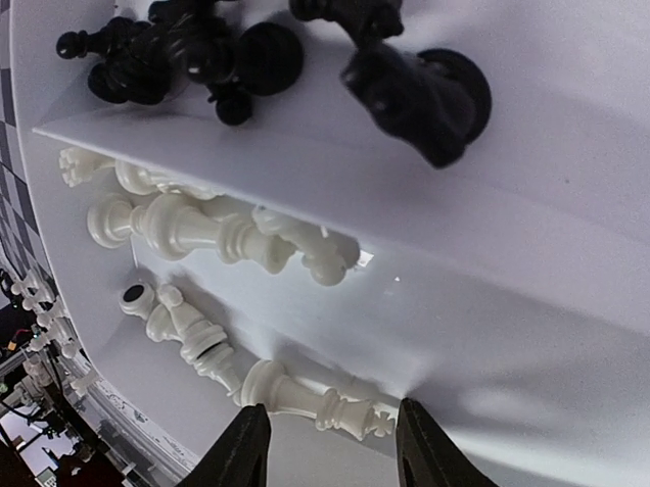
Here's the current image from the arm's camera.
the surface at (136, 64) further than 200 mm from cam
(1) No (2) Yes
(1) No
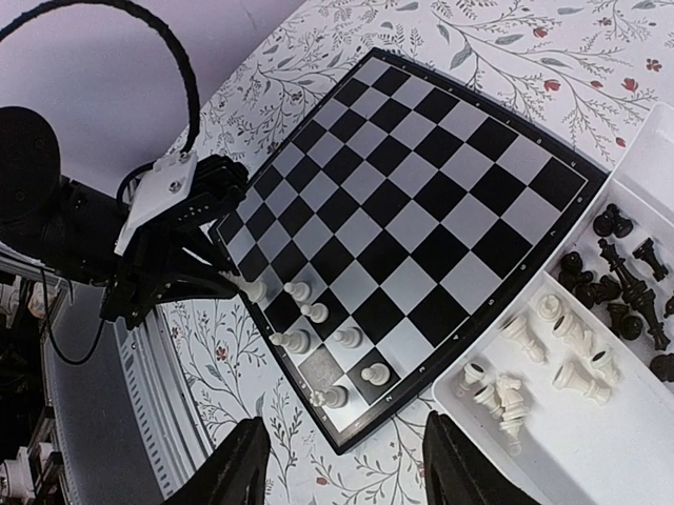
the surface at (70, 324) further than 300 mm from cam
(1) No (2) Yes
(2) Yes
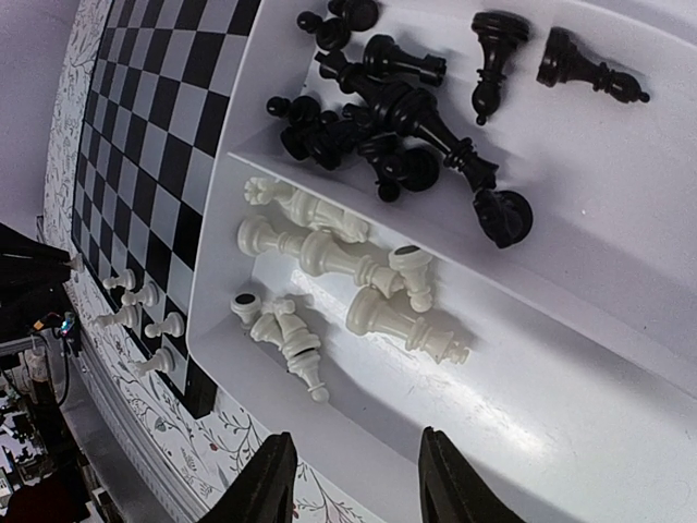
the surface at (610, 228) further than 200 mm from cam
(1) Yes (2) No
(2) No
